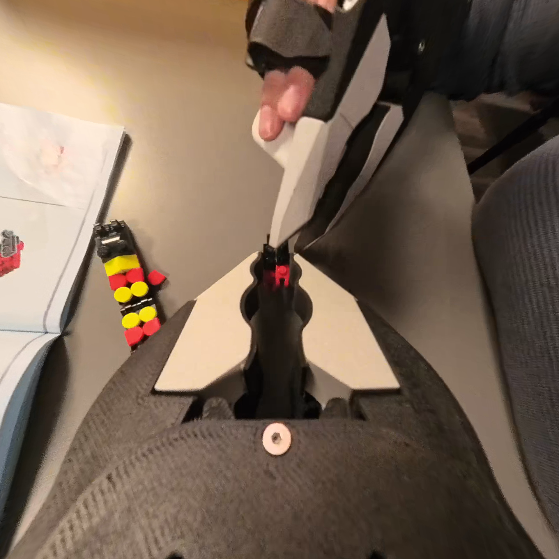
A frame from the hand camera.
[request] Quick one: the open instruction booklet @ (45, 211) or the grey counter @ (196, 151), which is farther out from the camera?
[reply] grey counter
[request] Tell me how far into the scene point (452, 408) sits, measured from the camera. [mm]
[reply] 60
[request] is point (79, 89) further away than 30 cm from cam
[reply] nope
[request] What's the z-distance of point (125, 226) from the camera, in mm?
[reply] 136
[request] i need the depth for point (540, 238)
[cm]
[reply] 14.7
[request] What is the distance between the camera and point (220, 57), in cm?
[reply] 19.9
